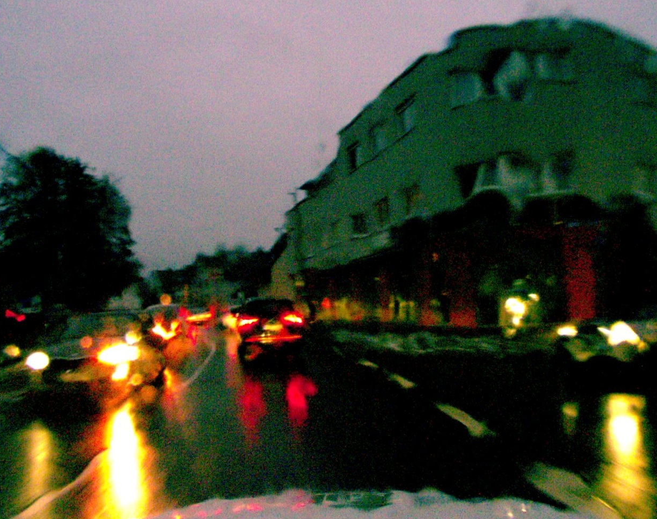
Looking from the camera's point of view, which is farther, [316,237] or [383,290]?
[316,237]

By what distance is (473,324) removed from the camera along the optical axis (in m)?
18.3

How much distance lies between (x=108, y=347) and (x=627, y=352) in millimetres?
8908

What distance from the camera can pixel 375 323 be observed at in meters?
26.1

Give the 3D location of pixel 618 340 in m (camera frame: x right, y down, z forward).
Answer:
(5.03, 1.39, 8.76)

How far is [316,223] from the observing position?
34455mm

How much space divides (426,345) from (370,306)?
12017mm

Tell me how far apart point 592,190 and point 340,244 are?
1491cm

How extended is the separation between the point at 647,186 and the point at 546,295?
589cm

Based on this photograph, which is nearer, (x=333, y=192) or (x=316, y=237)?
(x=333, y=192)

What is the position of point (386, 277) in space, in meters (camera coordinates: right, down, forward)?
(2.73, 0.85, 24.07)

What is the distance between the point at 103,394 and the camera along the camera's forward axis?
28.2 feet

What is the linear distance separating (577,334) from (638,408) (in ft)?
5.18

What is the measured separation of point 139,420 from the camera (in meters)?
6.71

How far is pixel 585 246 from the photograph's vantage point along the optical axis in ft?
57.2

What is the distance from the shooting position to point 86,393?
8450mm

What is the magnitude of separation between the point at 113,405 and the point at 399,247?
15615 mm

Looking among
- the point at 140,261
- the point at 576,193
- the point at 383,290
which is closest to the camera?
the point at 576,193

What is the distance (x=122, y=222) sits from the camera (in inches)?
2108

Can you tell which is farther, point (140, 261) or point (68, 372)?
point (140, 261)

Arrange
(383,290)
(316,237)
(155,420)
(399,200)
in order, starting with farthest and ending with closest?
1. (316,237)
2. (383,290)
3. (399,200)
4. (155,420)

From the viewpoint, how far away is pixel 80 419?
27.6 feet

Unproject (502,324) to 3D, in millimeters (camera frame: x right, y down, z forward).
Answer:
(6107, 2268, 17865)
